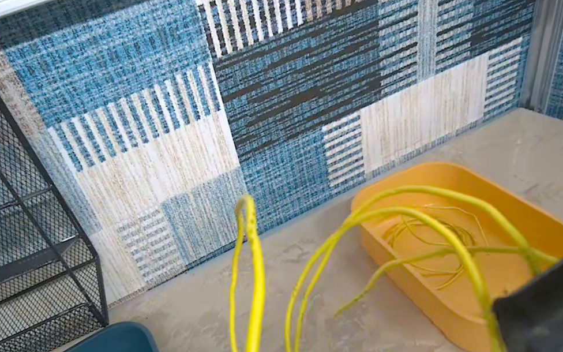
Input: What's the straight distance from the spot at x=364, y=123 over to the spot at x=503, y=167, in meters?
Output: Approximately 0.217 m
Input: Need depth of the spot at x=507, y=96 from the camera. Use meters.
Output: Approximately 0.779 m
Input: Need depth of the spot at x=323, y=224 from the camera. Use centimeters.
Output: Approximately 60.1 cm
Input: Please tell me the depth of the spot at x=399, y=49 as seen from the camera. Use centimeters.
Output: Approximately 63.8 cm
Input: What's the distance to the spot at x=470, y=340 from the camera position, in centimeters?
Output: Approximately 37.5 cm
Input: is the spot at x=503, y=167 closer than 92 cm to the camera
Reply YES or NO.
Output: YES
